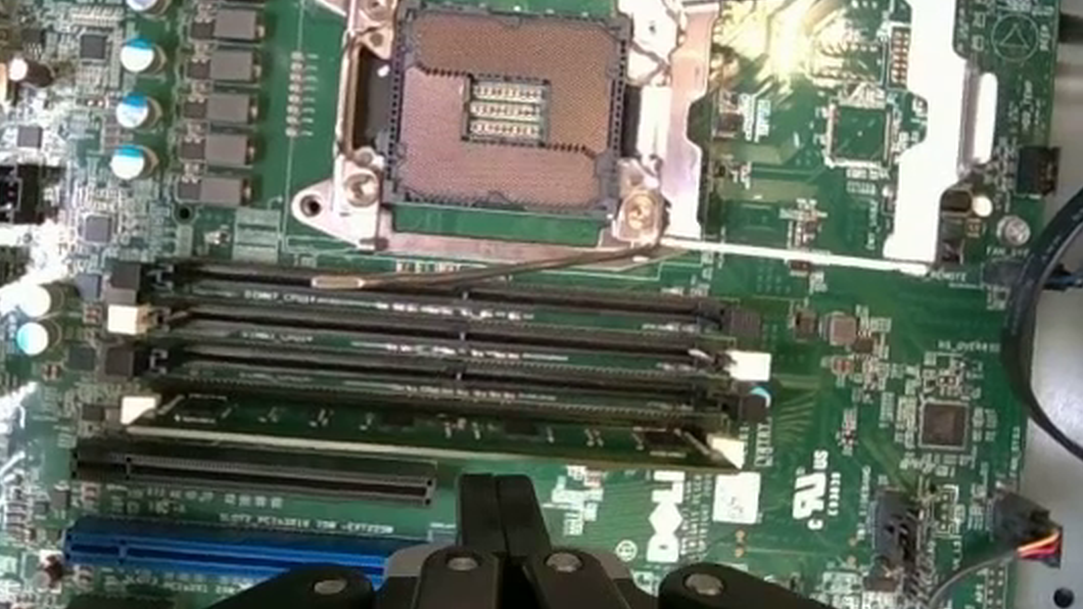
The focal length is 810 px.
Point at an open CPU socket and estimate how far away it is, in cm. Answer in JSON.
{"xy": [489, 99], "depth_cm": 20.7}
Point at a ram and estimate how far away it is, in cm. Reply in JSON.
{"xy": [440, 415], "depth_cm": 19.7}
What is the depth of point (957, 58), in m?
0.156
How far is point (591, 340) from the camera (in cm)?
20.2
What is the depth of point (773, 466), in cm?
20.7
